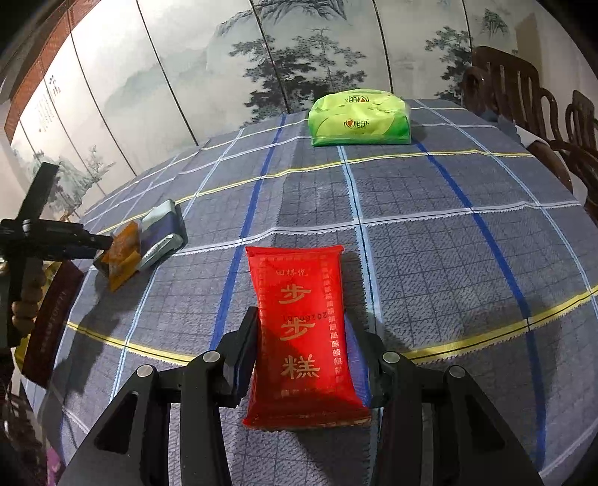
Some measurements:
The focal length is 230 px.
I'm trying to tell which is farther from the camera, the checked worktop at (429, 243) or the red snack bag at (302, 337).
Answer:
Of the checked worktop at (429, 243) and the red snack bag at (302, 337), the camera is farther from the checked worktop.
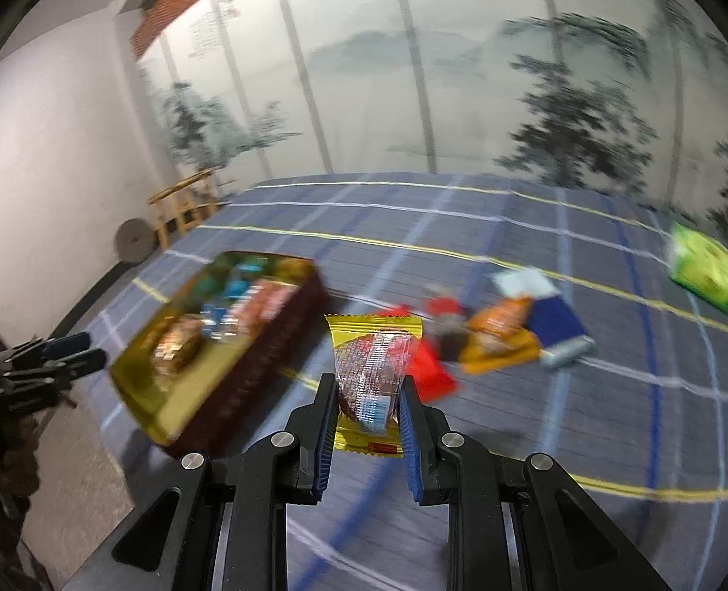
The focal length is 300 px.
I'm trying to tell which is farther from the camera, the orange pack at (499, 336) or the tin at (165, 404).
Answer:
Of the orange pack at (499, 336) and the tin at (165, 404), the camera is farther from the tin.
